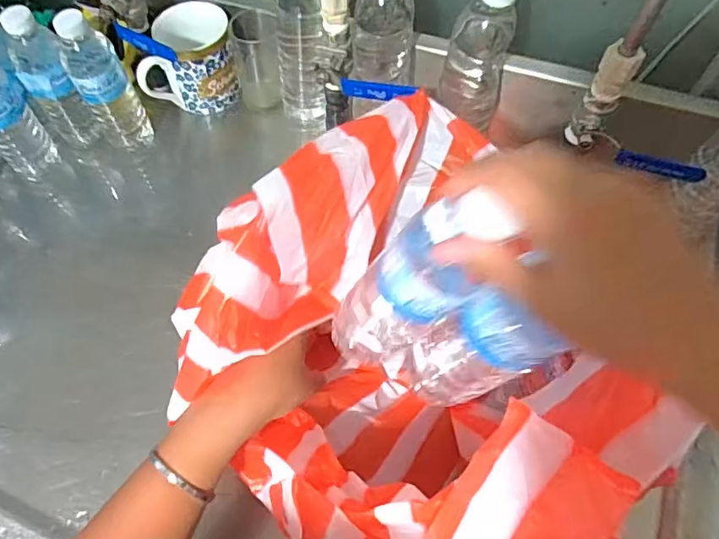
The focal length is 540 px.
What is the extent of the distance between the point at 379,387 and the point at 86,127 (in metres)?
0.496

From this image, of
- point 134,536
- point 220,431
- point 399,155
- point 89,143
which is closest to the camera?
point 134,536

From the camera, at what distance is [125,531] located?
30.6 cm

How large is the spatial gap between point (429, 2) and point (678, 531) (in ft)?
1.927

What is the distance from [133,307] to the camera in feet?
1.890

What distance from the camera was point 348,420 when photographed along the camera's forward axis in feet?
1.484

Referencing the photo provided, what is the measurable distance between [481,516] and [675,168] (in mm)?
348

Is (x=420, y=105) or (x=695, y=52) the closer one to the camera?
(x=420, y=105)

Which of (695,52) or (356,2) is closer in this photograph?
(356,2)

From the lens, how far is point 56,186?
66.0 cm

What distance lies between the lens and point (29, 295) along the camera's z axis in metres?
0.581

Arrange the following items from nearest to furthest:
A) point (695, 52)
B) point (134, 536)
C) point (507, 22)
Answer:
1. point (134, 536)
2. point (507, 22)
3. point (695, 52)

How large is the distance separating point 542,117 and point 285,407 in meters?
0.430

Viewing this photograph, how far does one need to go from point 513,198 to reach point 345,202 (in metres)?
0.139

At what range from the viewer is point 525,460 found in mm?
271

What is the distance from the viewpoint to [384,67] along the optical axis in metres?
0.556

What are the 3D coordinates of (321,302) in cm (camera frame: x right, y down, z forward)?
(-3.2, 2.6, 42.9)

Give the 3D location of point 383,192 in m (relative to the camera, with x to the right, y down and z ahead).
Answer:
(0.015, -0.055, 0.395)

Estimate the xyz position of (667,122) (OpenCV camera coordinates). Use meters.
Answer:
(0.339, -0.164, 0.647)

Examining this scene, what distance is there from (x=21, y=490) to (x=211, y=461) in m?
0.272

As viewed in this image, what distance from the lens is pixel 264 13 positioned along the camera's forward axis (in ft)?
2.012

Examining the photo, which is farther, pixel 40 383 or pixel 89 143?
pixel 89 143

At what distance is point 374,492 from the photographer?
0.358 metres
